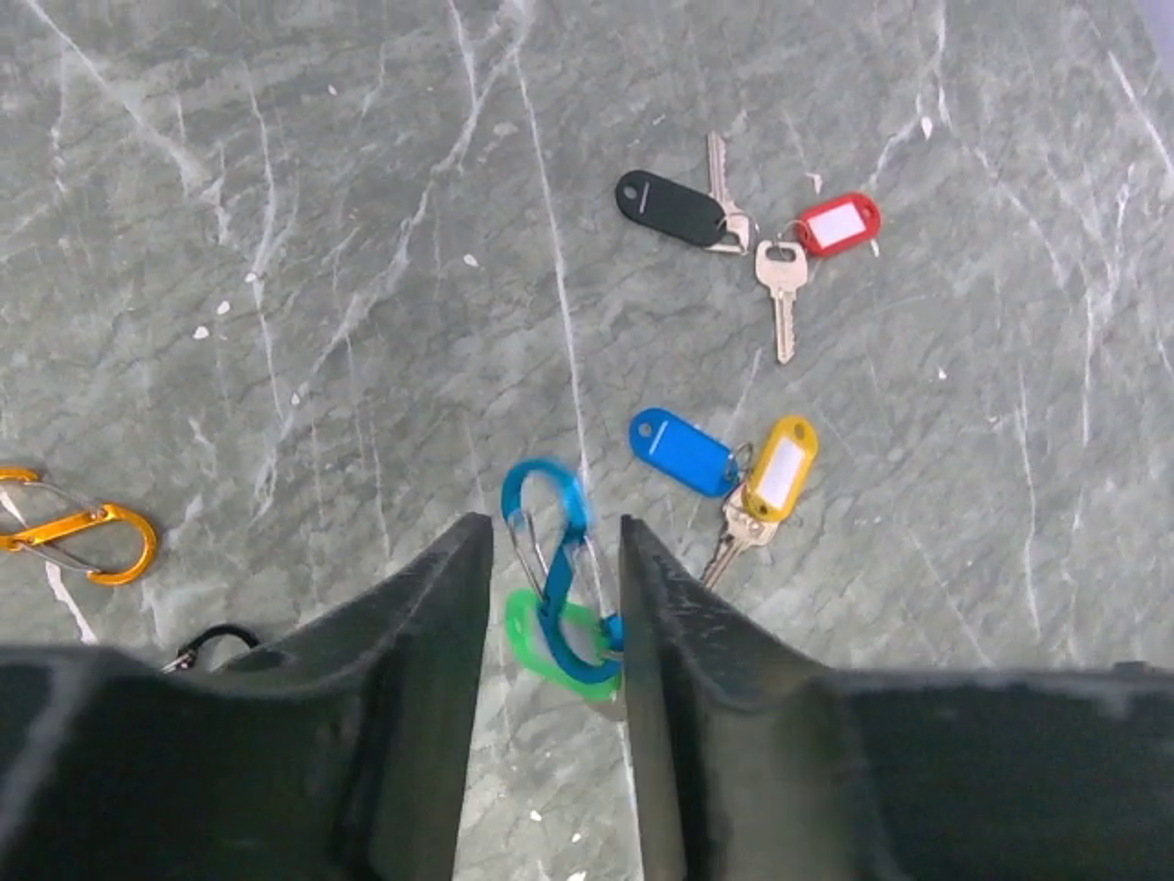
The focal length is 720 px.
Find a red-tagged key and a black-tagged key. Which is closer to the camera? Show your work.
Red-tagged key: pixel (846, 221), depth ≈ 31.9 cm
Black-tagged key: pixel (650, 200), depth ≈ 28.7 cm
Comparison: 28.7 < 31.9
Answer: black-tagged key
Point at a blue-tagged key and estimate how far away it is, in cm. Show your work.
Location: (663, 439)
Edges: (631, 421), (737, 484)
Span in the image = √((737 − 631)² + (484 − 421)²) = 123 px
True span ≈ 5.0 cm
Distance from the camera = focal length × true span / span in the image = 720 × 5.0 / 123 = 29.3 cm
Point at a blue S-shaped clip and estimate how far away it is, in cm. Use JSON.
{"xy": [556, 478], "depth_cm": 26.4}
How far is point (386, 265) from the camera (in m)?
0.251
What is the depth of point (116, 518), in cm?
21.3
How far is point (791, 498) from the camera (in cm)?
29.2
